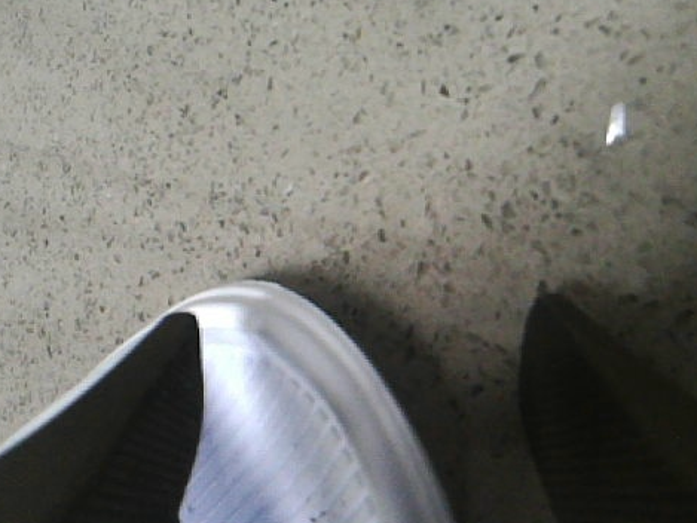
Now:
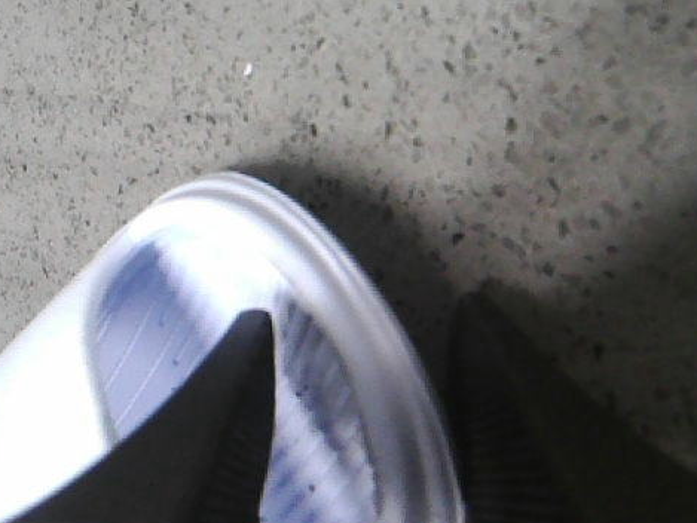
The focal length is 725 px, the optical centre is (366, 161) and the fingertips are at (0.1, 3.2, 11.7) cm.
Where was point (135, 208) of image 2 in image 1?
[154, 303]
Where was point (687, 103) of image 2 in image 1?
out of view
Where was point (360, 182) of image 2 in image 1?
[386, 316]
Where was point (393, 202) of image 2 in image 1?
[416, 342]
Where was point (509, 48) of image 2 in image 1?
[546, 214]
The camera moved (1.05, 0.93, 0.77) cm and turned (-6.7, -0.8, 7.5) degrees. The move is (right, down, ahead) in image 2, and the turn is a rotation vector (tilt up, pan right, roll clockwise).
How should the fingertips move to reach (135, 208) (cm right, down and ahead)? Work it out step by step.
In image 1: (154, 303)
Lens distortion: small
Without the rotation = (154, 303) rotated by (6.7, 0.8, -7.5) degrees = (183, 241)
Disparity in x = 183 - 135 = 48 px
Pixels from centre = 183 - 366 = -183 px
Depth = (focal length * move right - pixels from centre * move ahead) / disparity = (725 * 1.05 - (-183) * 0.77) / 48 = (761.25 - (-140.91)) / 48 = 902.16 / 48 = 18.8 cm
Right of the camera = (x - centre x) * depth / focal length = (135 - 366) * 18.8 / 725 = -6.0 cm
Down from the camera = (y - centre y) * depth / focal length = (208 - 161) * 18.8 / 725 = 1.2 cm
Offset = (right, down, depth) - fingertips = (-6.0, 1.2, 18.8) - (0.1, 3.2, 11.7) = (-6.1, -2.0, 7.1) cm
Would closing now pinch that exact spot? no
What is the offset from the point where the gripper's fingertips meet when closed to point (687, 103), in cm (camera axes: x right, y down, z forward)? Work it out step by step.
In image 1: out of view, so can't triangulate
Estimated depth ≈ 10.9 cm
Right of the camera = (x - centre x) * depth / focal length = (687 - 366) * 10.9 / 725 = 4.8 cm
Down from the camera = (y - centre y) * depth / focal length = (103 - 161) * 10.9 / 725 = -0.9 cm
Offset = (right, down, depth) - fingertips = (4.8, -0.9, 10.9) - (0.1, 3.2, 11.7) = (4.7, -4.1, -0.8) cm
Would closing now pinch that exact spot? no
